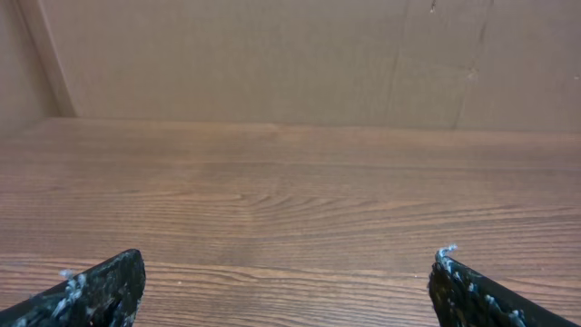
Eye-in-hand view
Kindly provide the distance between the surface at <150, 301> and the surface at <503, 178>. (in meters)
0.502 m
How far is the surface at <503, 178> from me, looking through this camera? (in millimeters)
450 mm
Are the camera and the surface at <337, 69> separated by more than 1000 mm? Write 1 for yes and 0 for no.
0
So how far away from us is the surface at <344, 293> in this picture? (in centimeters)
27.7 cm
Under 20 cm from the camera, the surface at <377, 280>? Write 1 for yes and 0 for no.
0
